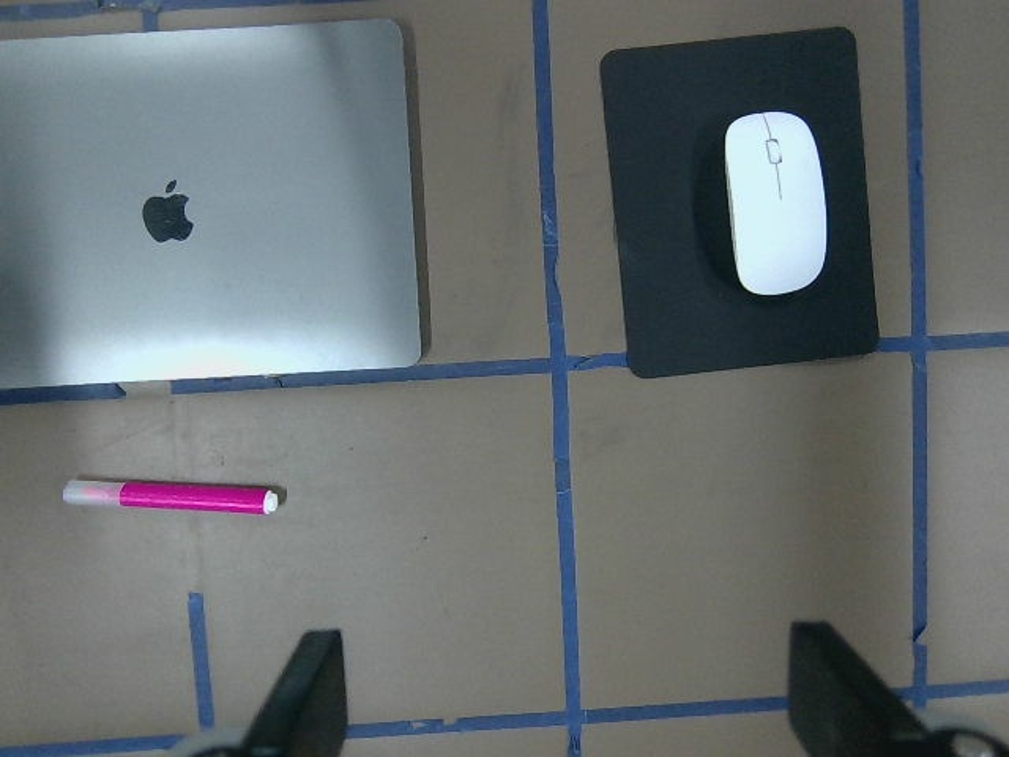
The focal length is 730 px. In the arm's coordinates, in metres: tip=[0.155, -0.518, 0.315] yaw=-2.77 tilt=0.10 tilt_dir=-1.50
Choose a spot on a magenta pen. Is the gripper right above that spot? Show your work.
Magenta pen: pixel (254, 500)
Going straight down, the gripper lands at: (517, 464)
Offset right in the picture ≈ -0.166 m
Offset up in the picture ≈ -0.018 m
Picture right, in the arm's axes = (cos(yaw), sin(yaw)) = (cos(-2.77), sin(-2.77)) = (-0.932, -0.363)
Picture up, in the arm's axes = (-sin(yaw), cos(yaw)) = (0.363, -0.932)
Move = offset right · picture right + offset up · picture up = -0.166 · (-0.932, -0.363) + (-0.018) · (0.363, -0.932) = (0.148, 0.077) m
New position = tip + move = (0.155, -0.518) + (0.148, 0.077) = (0.303, -0.441) m
Distance to move = √(0.148² + 0.077²) = 0.167 m
Lined up (within 0.02 m)? 0.167 ≥ 0.02, so no
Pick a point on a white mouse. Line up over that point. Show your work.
White mouse: pixel (773, 158)
Going straight down, the gripper lands at: (517, 464)
Offset right in the picture ≈ 0.156 m
Offset up in the picture ≈ 0.185 m
Picture right, in the arm's axes = (cos(yaw), sin(yaw)) = (cos(-2.77), sin(-2.77)) = (-0.932, -0.363)
Picture up, in the arm's axes = (-sin(yaw), cos(yaw)) = (0.363, -0.932)
Move = offset right · picture right + offset up · picture up = 0.156 · (-0.932, -0.363) + 0.185 · (0.363, -0.932) = (-0.078, -0.229) m
New position = tip + move = (0.155, -0.518) + (-0.078, -0.229) = (0.077, -0.747) m
Distance to move = √((-0.078)² + (-0.229)²) = 0.242 m
Already lined up (within 0.02 m)? 0.242 ≥ 0.02, so no
